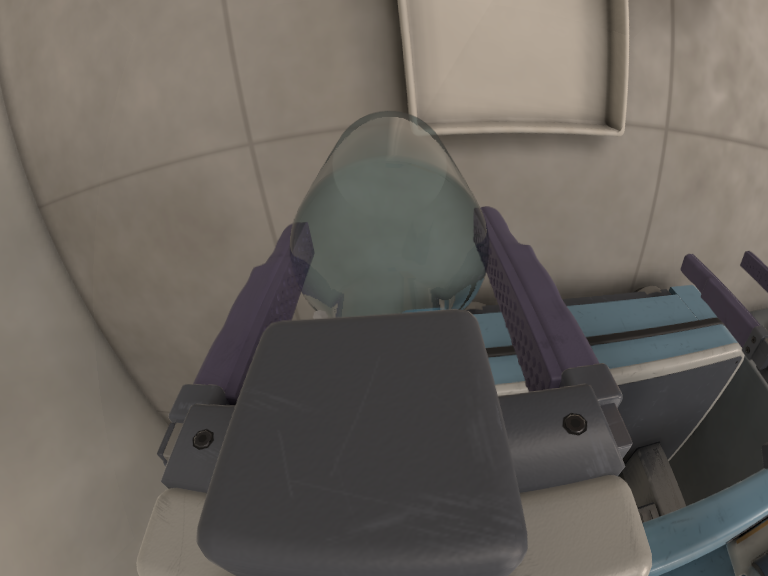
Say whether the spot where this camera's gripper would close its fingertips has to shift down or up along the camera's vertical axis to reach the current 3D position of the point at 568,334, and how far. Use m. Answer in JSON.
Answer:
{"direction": "down", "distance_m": 0.038}

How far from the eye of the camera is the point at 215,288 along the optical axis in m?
0.588

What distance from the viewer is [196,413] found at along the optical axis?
0.065 meters

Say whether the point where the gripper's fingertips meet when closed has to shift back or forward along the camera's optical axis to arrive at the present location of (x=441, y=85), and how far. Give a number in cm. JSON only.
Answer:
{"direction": "forward", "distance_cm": 23.0}

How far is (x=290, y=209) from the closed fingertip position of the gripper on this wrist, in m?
0.374

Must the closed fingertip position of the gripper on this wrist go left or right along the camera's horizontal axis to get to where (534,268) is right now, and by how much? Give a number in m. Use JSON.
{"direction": "right", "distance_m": 0.045}

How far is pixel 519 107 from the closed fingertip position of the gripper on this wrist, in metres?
0.354

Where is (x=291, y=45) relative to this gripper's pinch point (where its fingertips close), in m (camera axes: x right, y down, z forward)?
(-0.116, -0.269, 0.208)

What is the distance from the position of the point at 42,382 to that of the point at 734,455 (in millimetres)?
1436

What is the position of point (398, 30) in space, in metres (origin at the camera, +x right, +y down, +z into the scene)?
(0.017, -0.304, 0.364)

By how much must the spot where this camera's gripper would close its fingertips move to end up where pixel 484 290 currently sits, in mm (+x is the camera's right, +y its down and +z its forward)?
(158, 30, 413)

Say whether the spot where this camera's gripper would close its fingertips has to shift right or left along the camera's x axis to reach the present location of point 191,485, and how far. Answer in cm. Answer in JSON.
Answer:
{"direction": "left", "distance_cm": 3.7}

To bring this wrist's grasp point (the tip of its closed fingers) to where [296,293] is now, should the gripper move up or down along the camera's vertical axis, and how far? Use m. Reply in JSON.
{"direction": "down", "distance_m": 0.028}

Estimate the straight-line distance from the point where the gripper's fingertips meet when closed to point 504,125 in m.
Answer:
0.316

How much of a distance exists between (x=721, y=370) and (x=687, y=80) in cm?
43.6

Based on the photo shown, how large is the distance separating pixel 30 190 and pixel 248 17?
0.544 meters

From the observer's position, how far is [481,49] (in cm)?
36.7

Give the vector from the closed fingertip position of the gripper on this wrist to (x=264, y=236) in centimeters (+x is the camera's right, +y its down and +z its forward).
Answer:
(-18.2, -5.1, 36.4)

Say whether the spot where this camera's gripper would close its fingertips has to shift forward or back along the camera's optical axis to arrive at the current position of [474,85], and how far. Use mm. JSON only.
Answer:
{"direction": "forward", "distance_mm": 227}

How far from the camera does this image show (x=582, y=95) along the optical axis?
387mm
